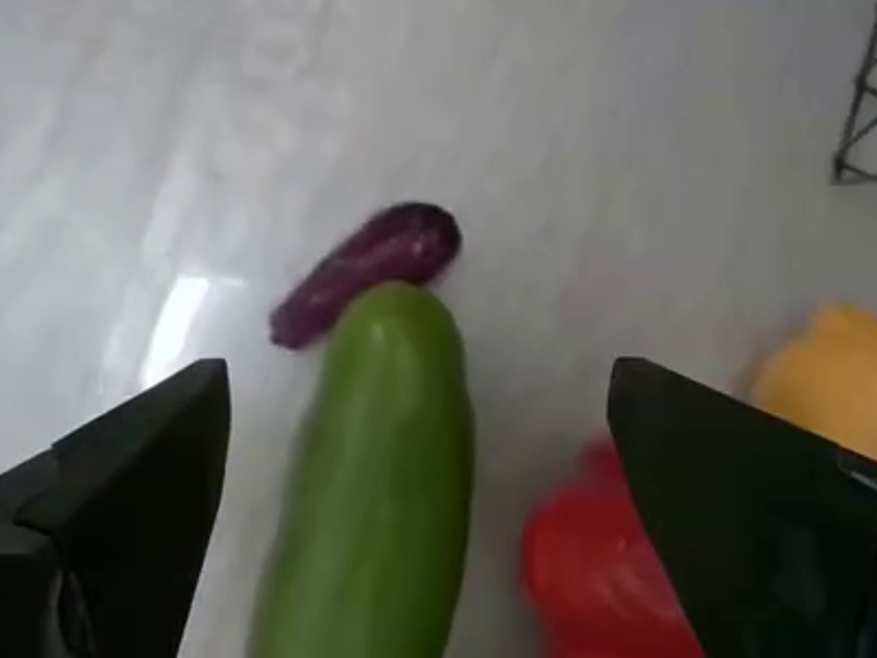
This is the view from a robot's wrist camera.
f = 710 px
| fingertip distance (the yellow fruit at (860,383)) | 12.8 centimetres |
| L/R of the red pepper at (598,584) w.r.t. gripper | right |
| end effector to the red pepper at (598,584) axial | 2.3 centimetres |
